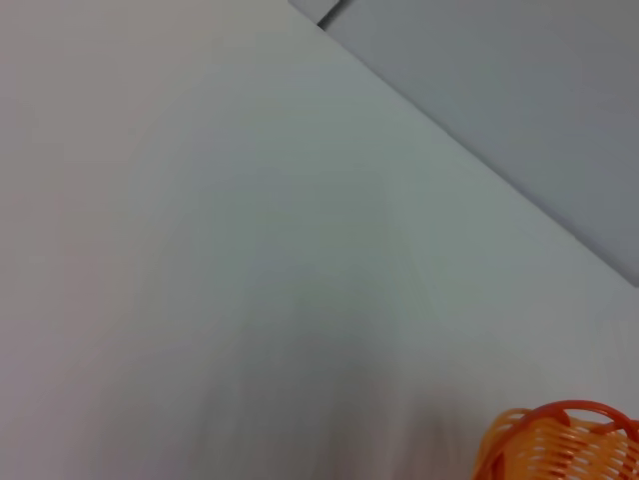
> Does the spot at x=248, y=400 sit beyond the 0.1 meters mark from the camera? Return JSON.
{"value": true}
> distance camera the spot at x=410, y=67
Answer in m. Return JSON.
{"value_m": 0.360}
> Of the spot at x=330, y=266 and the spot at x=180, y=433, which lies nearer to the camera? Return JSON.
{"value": "spot at x=180, y=433"}
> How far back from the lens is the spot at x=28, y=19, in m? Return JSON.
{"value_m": 0.204}
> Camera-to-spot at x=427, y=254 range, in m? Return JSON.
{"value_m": 0.309}
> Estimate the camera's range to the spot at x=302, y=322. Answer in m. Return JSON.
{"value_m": 0.228}
